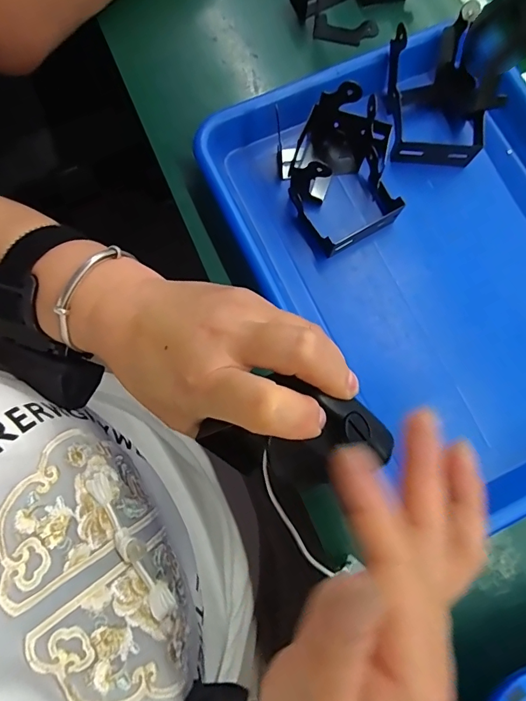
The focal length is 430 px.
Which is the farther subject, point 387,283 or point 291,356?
point 387,283

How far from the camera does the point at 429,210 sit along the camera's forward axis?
1.067 ft

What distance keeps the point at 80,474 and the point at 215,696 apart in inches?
5.02

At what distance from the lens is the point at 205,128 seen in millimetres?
299

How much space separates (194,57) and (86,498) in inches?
13.31

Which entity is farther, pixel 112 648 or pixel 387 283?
pixel 387 283

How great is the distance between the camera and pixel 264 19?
356mm

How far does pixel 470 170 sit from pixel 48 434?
342 millimetres

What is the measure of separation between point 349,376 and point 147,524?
14.5 cm

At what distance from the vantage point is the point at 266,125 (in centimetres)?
31.8

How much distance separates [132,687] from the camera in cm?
19.1

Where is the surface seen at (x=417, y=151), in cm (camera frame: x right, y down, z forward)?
(11.3, -14.7, 31.1)

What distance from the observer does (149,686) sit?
19.6 centimetres

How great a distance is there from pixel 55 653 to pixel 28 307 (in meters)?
0.159

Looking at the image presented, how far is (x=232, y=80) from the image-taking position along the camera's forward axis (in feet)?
1.105

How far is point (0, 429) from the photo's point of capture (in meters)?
0.203

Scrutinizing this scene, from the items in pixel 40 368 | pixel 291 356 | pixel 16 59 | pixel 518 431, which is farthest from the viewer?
pixel 16 59

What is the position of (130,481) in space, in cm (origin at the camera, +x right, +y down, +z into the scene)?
(-7.8, 7.6, 25.6)

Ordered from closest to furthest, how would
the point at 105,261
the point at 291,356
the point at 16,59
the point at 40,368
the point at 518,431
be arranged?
1. the point at 291,356
2. the point at 105,261
3. the point at 40,368
4. the point at 518,431
5. the point at 16,59

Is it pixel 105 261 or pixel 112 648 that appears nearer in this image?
pixel 112 648

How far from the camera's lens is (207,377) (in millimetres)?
182

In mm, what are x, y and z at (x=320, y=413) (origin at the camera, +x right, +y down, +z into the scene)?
(25, 27, 188)

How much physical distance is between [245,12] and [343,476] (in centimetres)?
39.2
